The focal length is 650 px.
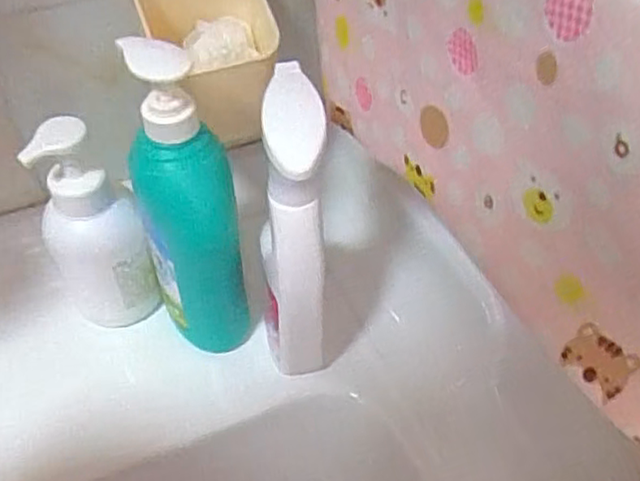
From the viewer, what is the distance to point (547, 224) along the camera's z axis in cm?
27.8

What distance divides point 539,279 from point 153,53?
0.27m

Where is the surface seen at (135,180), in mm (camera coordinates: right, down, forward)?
(-130, -42, 457)

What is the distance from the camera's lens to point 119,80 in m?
0.56

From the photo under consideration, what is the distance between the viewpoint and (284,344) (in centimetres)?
54.6

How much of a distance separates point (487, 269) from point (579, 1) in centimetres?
13.3

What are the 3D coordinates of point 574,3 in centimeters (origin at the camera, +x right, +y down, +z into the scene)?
(8.9, -8.3, 22.8)

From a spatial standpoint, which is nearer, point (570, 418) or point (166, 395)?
point (570, 418)

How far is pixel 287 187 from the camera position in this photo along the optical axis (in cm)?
42.5

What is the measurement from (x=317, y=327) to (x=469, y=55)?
0.29 m

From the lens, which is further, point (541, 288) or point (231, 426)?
point (231, 426)

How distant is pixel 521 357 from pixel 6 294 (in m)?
0.46

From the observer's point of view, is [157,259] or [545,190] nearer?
[545,190]

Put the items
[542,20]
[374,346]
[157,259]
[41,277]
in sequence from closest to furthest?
[542,20] < [157,259] < [374,346] < [41,277]

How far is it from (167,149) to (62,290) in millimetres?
254

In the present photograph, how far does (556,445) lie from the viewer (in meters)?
0.52

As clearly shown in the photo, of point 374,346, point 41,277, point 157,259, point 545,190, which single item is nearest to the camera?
point 545,190

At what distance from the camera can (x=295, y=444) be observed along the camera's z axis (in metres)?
0.54

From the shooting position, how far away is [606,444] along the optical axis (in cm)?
50.3

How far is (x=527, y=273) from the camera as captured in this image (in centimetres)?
29.2

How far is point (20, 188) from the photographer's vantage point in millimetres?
620

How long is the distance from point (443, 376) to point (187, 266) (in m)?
0.23

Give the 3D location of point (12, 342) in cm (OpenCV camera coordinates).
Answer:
(-27.8, 9.2, 59.0)
